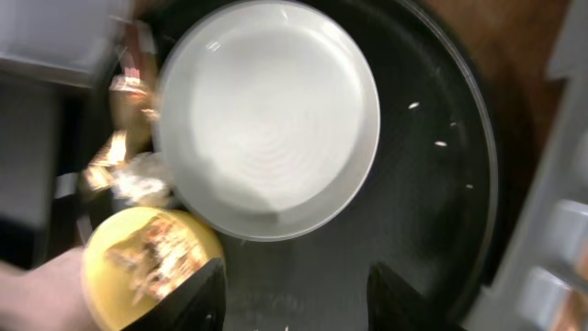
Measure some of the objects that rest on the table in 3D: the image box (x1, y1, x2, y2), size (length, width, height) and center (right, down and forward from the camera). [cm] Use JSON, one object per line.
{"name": "clear plastic wrapper", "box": [112, 153, 171, 207], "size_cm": [5.2, 4.5, 3.5], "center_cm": [-12.9, 1.0, 26.7]}

